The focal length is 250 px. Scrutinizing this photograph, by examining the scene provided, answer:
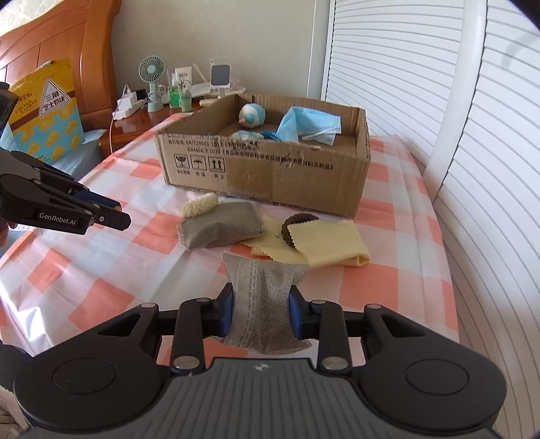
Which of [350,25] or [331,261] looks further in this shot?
[350,25]

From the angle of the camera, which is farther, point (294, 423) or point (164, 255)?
point (164, 255)

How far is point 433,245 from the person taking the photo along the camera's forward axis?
0.799ft

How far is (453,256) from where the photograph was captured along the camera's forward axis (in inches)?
12.60

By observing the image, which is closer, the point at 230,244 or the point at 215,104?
the point at 230,244

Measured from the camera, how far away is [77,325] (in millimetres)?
172

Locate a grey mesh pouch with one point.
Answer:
[262, 304]

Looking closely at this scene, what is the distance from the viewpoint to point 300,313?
101mm

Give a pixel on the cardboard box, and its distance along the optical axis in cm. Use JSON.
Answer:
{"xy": [270, 176], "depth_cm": 26.7}

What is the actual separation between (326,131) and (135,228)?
309 mm

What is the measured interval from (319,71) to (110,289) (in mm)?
1084

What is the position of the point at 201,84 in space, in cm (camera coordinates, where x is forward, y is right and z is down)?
(84.9, -23.3, -57.8)

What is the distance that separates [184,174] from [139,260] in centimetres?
12.6

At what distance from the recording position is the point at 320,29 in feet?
2.48

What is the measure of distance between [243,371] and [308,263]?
16.2cm

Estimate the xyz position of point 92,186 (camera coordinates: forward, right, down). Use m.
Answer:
(0.331, -0.270, -0.072)

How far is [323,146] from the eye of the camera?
38.5 centimetres

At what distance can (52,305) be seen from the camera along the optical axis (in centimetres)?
18.0

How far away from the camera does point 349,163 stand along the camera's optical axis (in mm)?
227
